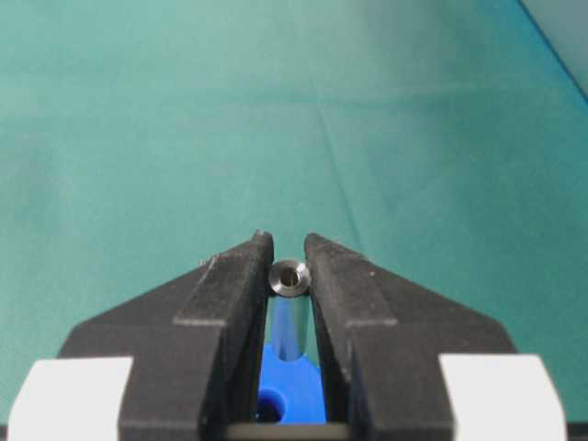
How much extra distance from the camera does point (498, 110) have compared with point (107, 233) in cm? Tell me briefly. -> The front-to-back separation from point (107, 233) back to point (498, 110) is 8.6 cm.
How much extra distance from the camera does point (226, 143) have compared with point (38, 388) in cm? Tell me briefly. -> The front-to-back separation from point (38, 388) back to point (226, 143) is 27.5 cm.
How much extra distance from the camera does point (438, 63) have compared with point (373, 198) in cm? Tell me briefly. -> The front-to-back separation from point (373, 198) back to point (438, 63) is 7.5 cm.
From the camera's point of view, is point (420, 108) more than 50 cm away? -> No
